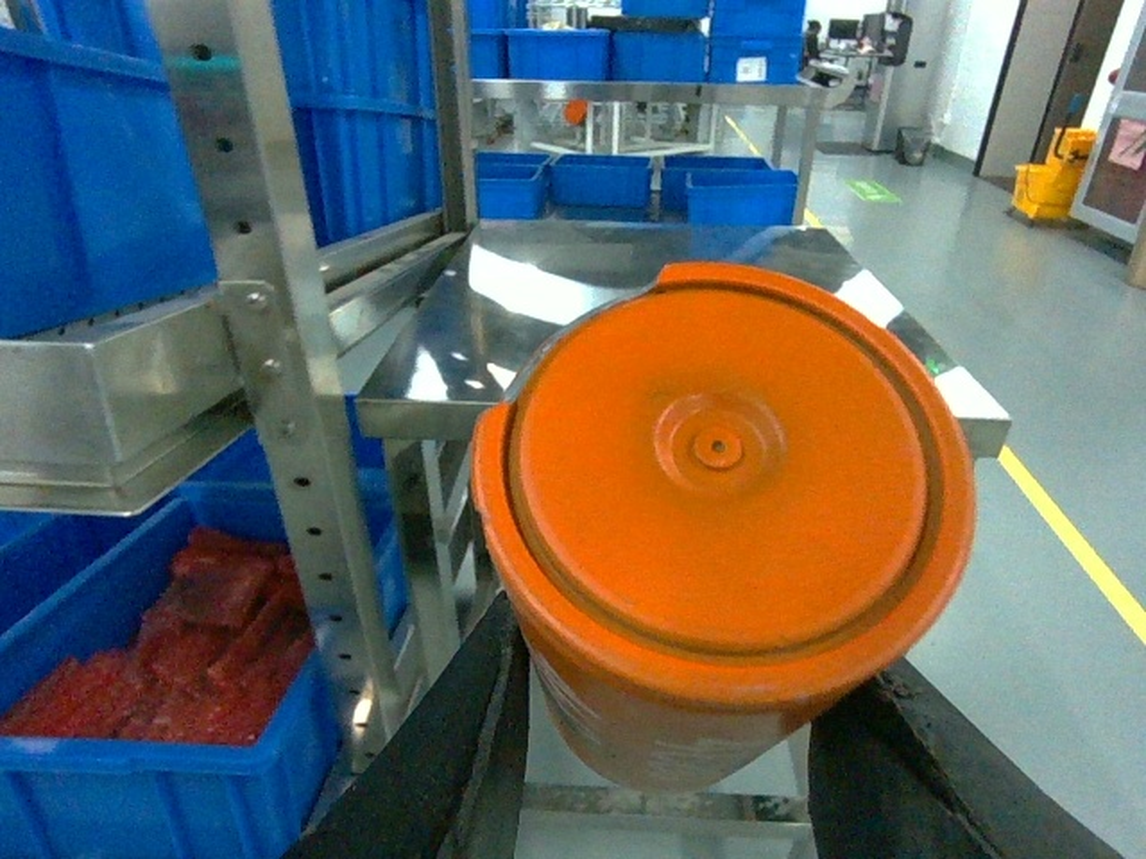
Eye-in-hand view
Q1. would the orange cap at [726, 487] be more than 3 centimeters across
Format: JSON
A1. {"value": true}

